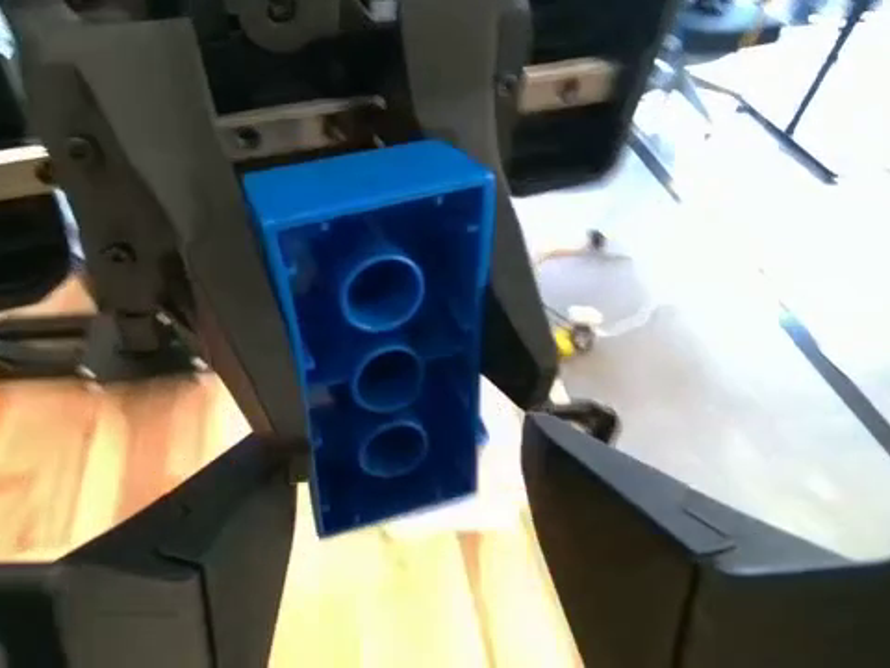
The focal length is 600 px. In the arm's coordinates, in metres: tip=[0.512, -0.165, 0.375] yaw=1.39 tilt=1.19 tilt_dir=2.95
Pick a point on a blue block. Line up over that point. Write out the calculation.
Blue block: pixel (375, 216)
Going straight down, the gripper lands at: (413, 463)
Offset right in the picture ≈ -0.009 m
Offset up in the picture ≈ 0.013 m
Picture right, in the arm's axes = (cos(yaw), sin(yaw)) = (cos(1.39), sin(1.39)) = (0.180, 0.984)
Picture up, in the arm's axes = (-sin(yaw), cos(yaw)) = (-0.984, 0.180)
Move = offset right × picture right + offset up × picture up = -0.009 × (0.180, 0.984) + 0.013 × (-0.984, 0.180) = (-0.014, -0.007) m
Target = tip + move = (0.512, -0.165) + (-0.014, -0.007) = (0.498, -0.172) m
Distance to move = √((-0.014)² + (-0.007)²) = 0.016 m
Lined up to begin with (within 0.02 m)? 0.016 < 0.02, so yes
